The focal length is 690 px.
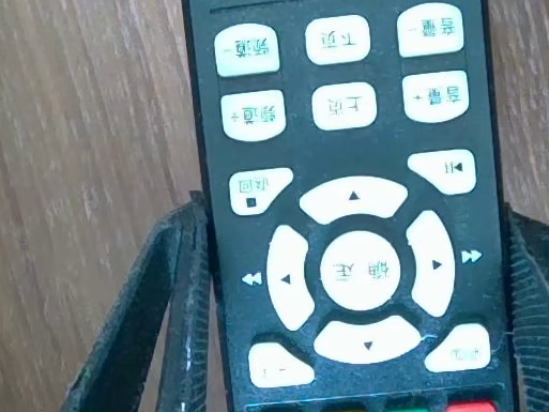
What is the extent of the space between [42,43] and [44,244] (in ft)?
0.174

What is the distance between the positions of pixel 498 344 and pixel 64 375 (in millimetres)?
126

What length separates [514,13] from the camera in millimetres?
173

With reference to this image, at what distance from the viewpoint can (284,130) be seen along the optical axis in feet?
0.383

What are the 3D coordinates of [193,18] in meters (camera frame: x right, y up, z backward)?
(-0.014, 0.031, -0.118)

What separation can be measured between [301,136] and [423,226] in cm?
2.5

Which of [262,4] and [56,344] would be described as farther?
[56,344]

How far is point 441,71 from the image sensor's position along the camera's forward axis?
11.3 centimetres

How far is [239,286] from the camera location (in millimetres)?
118

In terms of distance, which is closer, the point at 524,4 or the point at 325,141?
the point at 325,141

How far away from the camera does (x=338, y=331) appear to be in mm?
116

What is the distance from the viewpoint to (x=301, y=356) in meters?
0.117

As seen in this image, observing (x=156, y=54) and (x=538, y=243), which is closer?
(x=538, y=243)

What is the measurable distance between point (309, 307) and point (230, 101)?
37 mm

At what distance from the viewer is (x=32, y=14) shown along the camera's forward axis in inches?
7.20

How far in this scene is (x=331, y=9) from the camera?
0.376 feet

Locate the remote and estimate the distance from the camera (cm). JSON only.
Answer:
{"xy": [349, 125], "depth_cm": 11.5}

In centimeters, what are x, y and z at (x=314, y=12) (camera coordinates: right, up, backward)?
(0.6, 3.2, -11.5)
